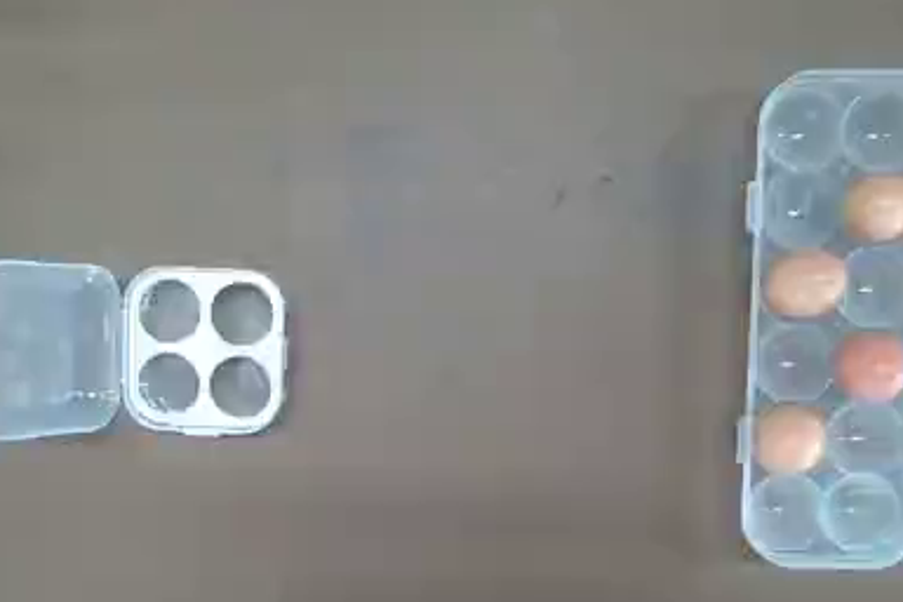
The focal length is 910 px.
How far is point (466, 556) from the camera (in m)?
0.61
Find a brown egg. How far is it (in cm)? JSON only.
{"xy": [803, 283], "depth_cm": 53.9}
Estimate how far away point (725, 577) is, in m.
0.61
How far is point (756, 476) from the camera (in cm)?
57.1
